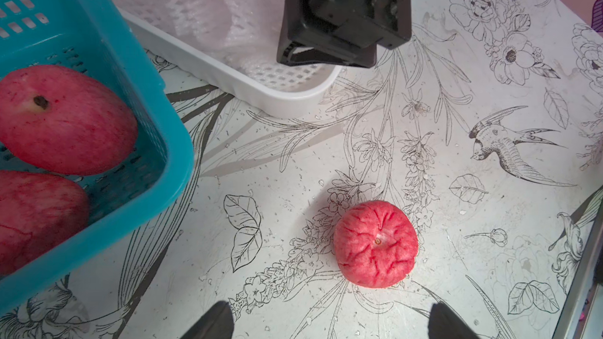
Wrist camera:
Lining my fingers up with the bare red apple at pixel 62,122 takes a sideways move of eighteen centimetres to the left.
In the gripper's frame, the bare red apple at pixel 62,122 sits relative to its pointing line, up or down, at four centimetres up.
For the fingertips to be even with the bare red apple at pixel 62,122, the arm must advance ten centimetres.
